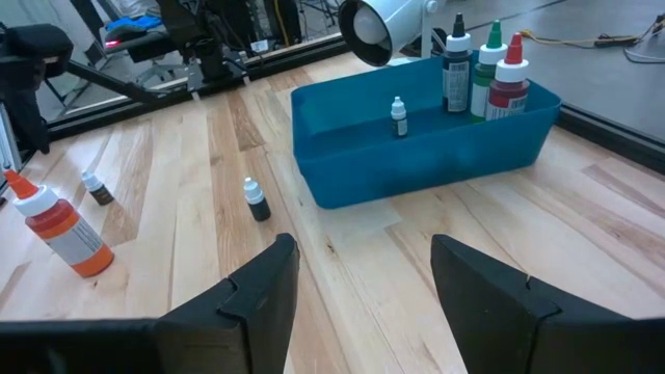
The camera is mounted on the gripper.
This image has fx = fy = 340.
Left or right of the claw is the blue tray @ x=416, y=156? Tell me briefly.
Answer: I'd say right.
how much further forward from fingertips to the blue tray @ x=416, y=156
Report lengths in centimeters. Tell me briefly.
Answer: 20.8 cm more.
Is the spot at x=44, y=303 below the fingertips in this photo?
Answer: Yes.
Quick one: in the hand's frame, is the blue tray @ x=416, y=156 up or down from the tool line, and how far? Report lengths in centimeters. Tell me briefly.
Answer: It's 2.6 cm down in the gripper's frame.
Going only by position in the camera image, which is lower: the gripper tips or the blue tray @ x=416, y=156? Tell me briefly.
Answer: The gripper tips are lower in the camera image.
